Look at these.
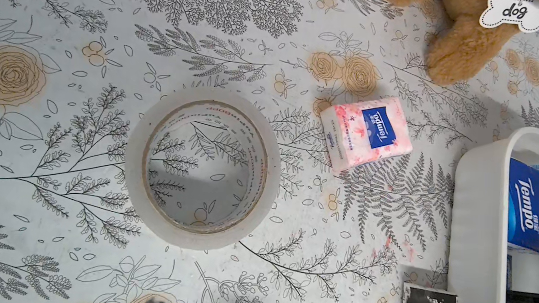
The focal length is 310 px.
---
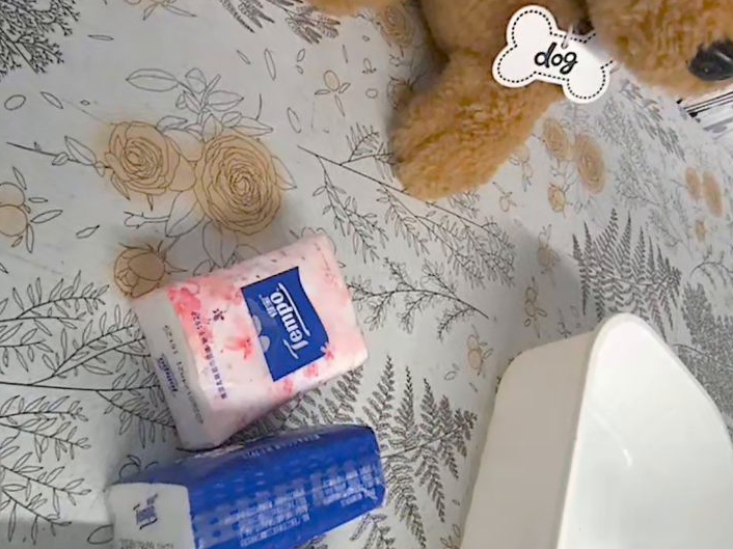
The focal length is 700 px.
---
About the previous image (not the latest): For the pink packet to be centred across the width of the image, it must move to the left.
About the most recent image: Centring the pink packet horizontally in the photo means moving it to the right.
